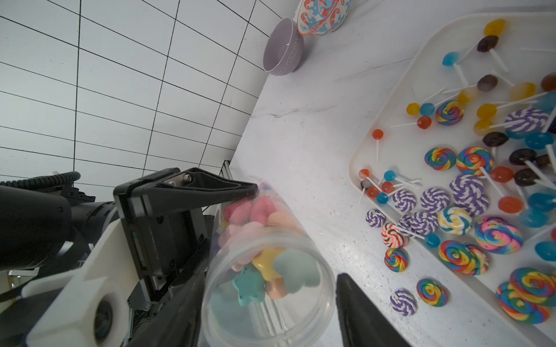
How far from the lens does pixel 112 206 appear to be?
0.606 feet

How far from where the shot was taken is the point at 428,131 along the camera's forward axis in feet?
0.774

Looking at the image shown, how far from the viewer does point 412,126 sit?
0.251 m

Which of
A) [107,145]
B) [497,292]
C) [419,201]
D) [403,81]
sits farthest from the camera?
[107,145]

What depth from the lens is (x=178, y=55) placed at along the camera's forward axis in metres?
0.515

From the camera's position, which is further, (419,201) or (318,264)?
(419,201)

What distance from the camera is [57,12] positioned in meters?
0.396

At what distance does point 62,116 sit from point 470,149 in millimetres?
793

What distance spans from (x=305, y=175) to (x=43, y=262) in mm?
359

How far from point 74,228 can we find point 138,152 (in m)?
0.501

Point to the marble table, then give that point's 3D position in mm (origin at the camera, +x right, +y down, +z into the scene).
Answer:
(300,135), at (67, -79, 432)

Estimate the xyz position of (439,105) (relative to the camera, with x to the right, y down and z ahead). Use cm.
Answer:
(20.2, -7.6, 23.1)

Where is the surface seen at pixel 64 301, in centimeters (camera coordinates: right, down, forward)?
(-9.7, 5.7, 9.1)

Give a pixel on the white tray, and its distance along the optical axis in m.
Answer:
[355,168], 0.307 m

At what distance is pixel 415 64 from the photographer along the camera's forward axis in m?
0.259

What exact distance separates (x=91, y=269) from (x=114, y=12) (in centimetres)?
55.1

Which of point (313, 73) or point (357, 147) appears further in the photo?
point (313, 73)

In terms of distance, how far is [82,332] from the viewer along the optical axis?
84mm

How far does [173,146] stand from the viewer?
64.1 cm

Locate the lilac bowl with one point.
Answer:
(283,51)
